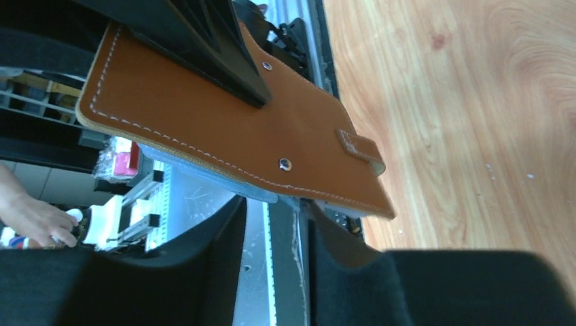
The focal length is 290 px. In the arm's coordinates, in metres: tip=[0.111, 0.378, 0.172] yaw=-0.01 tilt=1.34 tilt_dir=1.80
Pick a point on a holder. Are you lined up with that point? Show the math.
Holder: pixel (224, 122)
Spot straight below the gripper: (408, 231)
Error right in the image ≈ 0.021 m, ignoring height (the point only appears left of the landing spot because of the viewpoint)
Error up in the image ≈ 0.019 m
Image right, in the arm's axes = (cos(yaw), sin(yaw)) = (cos(-0.01), sin(-0.01)) = (1.000, -0.010)
Image up, in the arm's axes = (-sin(yaw), cos(yaw)) = (0.010, 1.000)
Move = error right * image right + error up * image up = 0.021 * (1.000, -0.010) + 0.019 * (0.010, 1.000) = (0.021, 0.019) m
New position = tip + move = (0.111, 0.378) + (0.021, 0.019) = (0.132, 0.397) m
Distance to move = sqrt(0.021^2 + 0.019^2) = 0.028 m
Lined up (within 0.02 m)? 0.028 >= 0.02, so no
